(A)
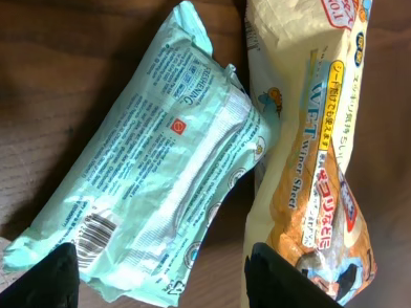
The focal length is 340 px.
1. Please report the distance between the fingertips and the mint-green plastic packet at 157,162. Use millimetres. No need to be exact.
47 millimeters
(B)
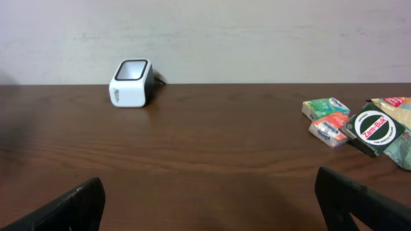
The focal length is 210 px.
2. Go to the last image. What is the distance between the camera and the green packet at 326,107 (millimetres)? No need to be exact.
417 millimeters
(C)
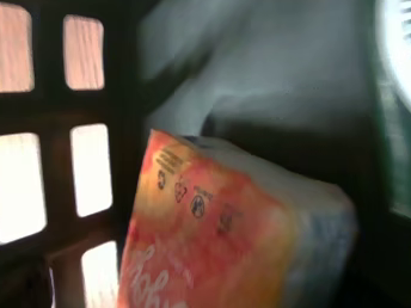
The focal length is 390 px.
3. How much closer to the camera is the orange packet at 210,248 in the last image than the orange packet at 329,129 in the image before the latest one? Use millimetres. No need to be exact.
285 millimeters
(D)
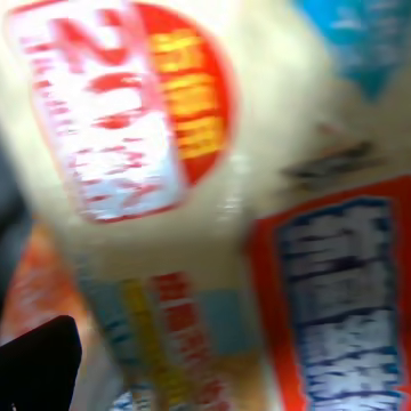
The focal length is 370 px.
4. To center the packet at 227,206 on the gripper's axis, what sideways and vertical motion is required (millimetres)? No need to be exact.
4 millimeters left, 38 millimeters up
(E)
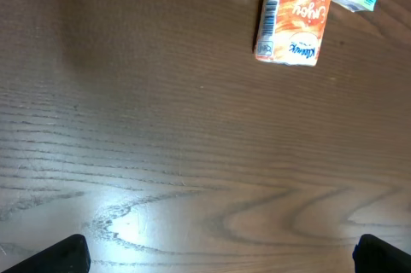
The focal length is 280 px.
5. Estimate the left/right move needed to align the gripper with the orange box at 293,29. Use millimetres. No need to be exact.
61 millimeters right
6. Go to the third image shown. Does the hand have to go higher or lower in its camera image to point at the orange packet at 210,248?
up
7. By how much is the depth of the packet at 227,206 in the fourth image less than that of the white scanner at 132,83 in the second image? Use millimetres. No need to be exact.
402 millimeters
